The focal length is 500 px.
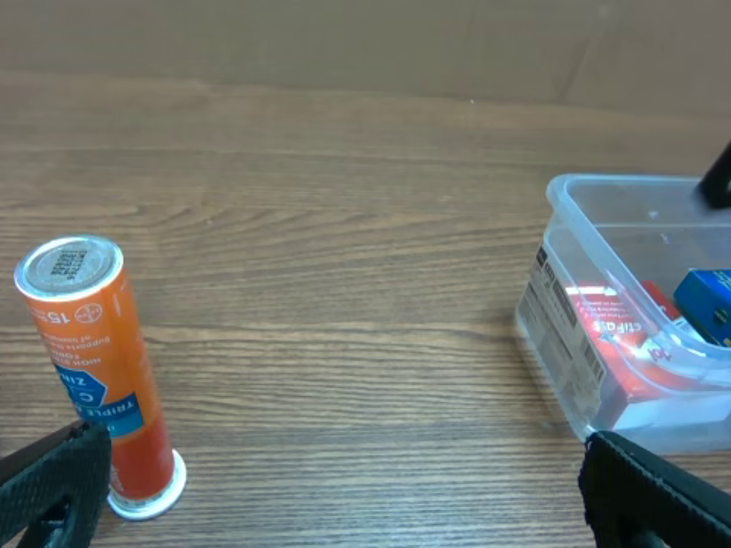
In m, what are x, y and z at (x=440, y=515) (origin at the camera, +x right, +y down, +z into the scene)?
(0.035, 0.113, 0.232)

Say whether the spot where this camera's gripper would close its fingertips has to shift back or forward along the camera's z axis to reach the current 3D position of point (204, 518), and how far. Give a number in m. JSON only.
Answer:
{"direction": "forward", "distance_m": 0.120}

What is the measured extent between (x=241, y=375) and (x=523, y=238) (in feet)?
0.83

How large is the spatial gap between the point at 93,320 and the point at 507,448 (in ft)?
0.70

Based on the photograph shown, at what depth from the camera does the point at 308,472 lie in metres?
0.24

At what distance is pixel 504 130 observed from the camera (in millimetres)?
558

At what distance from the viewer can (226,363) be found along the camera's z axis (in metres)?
0.28

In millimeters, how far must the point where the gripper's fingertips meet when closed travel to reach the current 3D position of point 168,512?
161

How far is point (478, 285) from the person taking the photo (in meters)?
0.36

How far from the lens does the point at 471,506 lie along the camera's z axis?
23.7 cm

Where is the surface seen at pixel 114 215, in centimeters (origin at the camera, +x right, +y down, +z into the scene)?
(-18.7, -4.4, 35.9)

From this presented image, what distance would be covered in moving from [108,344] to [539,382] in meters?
0.24

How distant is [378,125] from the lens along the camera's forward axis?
52.4cm

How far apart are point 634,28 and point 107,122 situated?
0.59 meters

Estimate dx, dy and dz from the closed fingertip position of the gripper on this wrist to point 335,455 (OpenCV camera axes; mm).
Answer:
(-10, 57, 151)

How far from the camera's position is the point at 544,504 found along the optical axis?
9.57 inches

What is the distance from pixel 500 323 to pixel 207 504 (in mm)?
208

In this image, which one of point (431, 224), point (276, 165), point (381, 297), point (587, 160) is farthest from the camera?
point (587, 160)

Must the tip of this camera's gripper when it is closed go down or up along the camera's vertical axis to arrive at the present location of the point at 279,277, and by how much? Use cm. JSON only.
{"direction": "up", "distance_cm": 3.1}

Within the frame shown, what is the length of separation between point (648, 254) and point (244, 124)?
0.37 m

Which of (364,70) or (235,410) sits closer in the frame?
(235,410)

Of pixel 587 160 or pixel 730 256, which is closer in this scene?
pixel 730 256

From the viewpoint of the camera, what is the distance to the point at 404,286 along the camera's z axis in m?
0.34

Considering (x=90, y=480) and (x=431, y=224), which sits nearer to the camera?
(x=90, y=480)

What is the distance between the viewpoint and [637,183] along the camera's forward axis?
28.7 centimetres

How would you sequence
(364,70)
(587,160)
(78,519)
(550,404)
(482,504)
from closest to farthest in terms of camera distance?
(78,519)
(482,504)
(550,404)
(587,160)
(364,70)

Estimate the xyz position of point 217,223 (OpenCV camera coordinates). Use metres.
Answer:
(-0.112, -0.038, 0.368)
